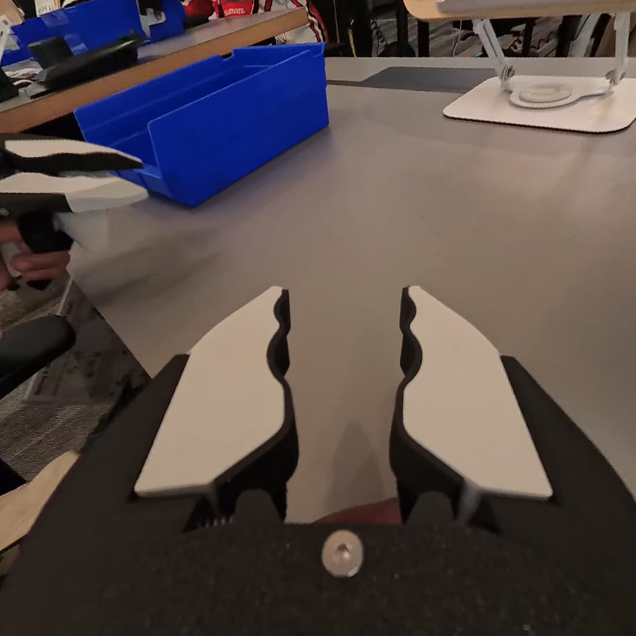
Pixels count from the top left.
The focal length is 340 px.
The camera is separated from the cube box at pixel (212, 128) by 40.7cm.
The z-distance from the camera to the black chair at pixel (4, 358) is 37.9cm.
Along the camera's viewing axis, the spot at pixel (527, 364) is 19.6cm out.
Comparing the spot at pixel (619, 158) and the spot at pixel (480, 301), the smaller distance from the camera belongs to the spot at pixel (480, 301).
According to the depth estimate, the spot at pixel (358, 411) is 20.4cm from the camera.
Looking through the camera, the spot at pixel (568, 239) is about 25.5cm away.
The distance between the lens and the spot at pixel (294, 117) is 48.7cm.
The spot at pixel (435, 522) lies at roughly 5.5cm from the camera.
